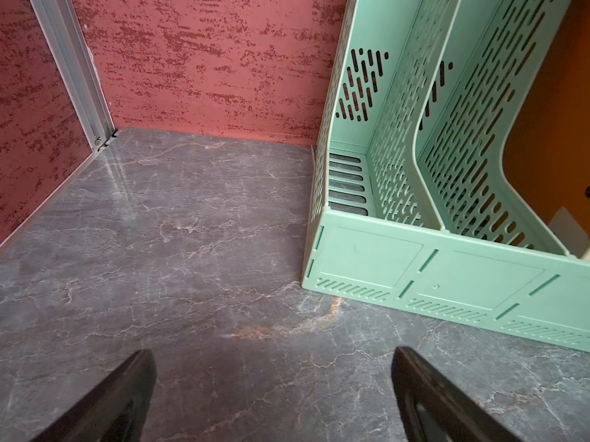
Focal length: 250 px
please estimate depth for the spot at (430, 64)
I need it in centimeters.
24 cm
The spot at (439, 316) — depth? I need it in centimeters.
23 cm
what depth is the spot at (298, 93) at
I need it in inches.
16 in
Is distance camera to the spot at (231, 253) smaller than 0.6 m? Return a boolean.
true
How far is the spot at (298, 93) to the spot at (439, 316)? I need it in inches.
13 in
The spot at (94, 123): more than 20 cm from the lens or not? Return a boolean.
true
